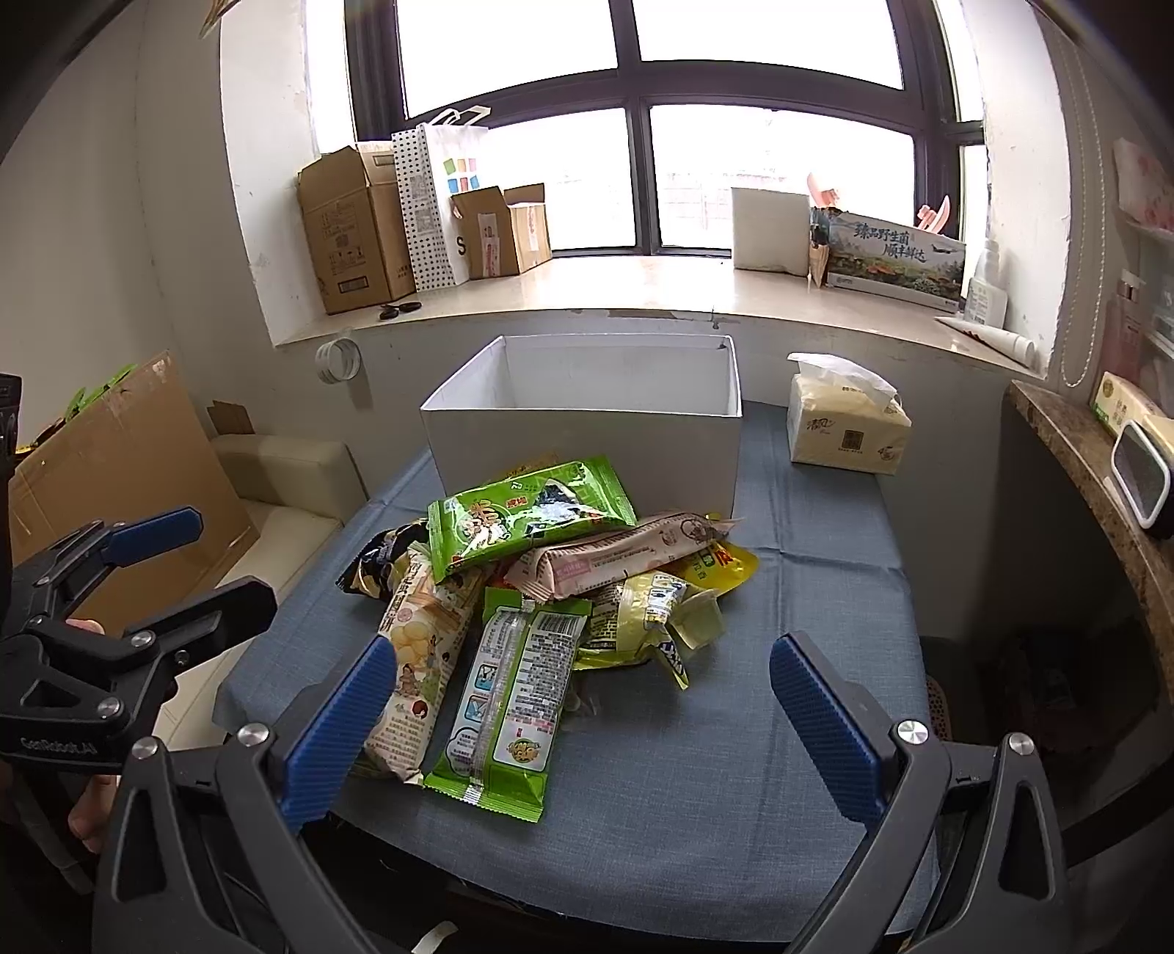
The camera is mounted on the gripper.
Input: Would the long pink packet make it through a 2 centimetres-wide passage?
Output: No.
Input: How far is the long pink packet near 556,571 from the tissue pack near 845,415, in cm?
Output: 35.2 centimetres.
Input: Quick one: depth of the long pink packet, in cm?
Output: 29.0 centimetres.
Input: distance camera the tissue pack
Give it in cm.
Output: 41.4 centimetres.
